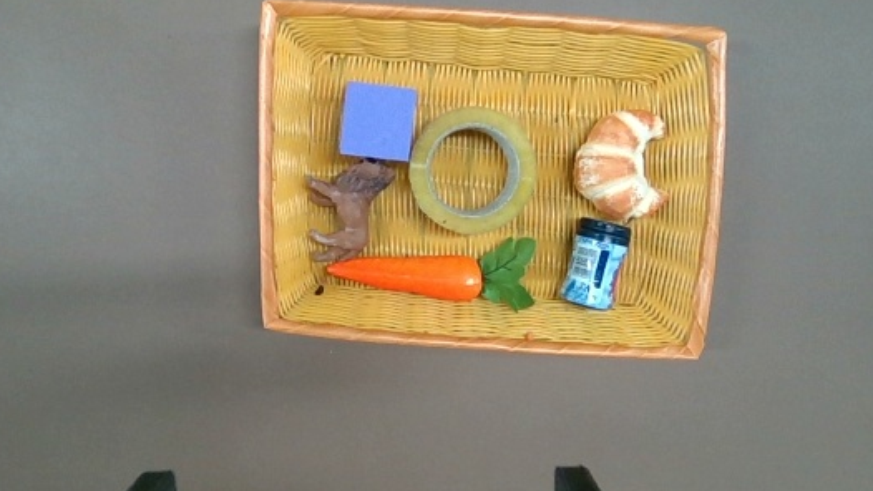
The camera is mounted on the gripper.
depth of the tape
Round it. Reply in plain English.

The camera sees the tape at a depth of 56 cm.

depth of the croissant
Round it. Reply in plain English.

The camera sees the croissant at a depth of 56 cm.

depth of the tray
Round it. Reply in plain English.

The camera sees the tray at a depth of 59 cm.

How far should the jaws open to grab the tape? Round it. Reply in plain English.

Measured across, the tape comes to 11 cm.

